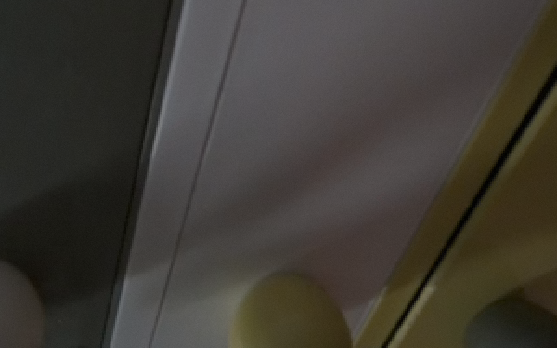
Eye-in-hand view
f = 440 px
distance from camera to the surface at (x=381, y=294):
11.5 cm.
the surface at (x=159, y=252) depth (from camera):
8.8 cm.
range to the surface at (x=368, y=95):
8.2 cm.
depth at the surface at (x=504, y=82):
8.9 cm.
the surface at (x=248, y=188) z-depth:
8.5 cm.
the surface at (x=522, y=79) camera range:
9.0 cm.
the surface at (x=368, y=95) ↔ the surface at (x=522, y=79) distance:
3.1 cm.
